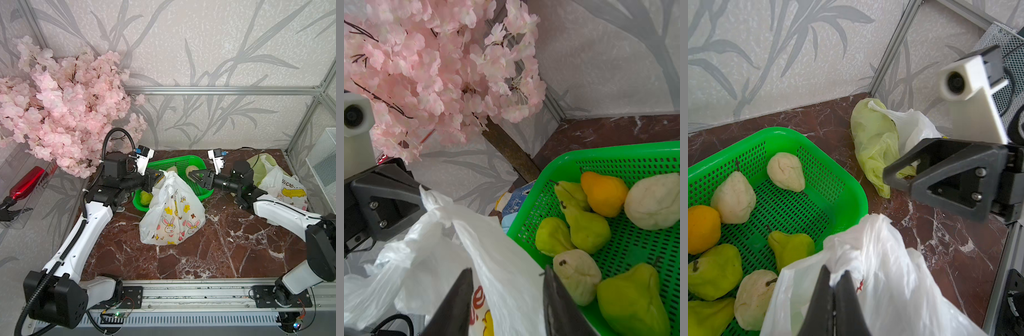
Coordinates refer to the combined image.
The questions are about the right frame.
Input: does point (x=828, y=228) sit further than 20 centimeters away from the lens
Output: Yes
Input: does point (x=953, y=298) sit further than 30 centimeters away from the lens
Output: Yes
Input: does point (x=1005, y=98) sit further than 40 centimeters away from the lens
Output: Yes
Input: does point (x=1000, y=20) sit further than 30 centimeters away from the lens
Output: Yes
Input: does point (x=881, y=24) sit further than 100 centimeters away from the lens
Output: No
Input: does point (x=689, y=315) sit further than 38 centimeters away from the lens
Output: No
